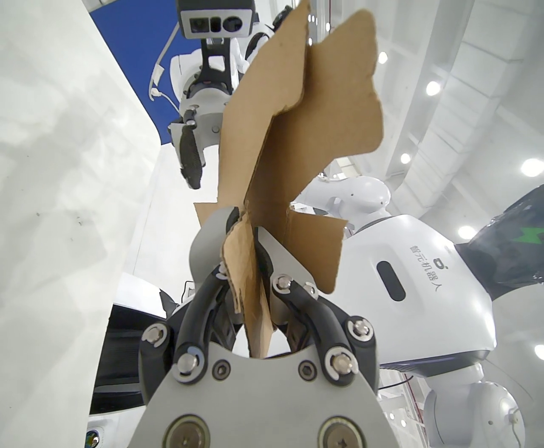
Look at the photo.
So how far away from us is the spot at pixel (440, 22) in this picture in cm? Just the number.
249.8

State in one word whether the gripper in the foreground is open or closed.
Closed

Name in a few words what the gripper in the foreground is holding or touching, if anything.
A brown cardboard flap

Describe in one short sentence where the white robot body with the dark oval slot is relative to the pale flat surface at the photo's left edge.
The white robot body is to the right of the pale flat surface.

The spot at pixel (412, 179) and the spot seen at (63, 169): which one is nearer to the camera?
spot seen at (63, 169)

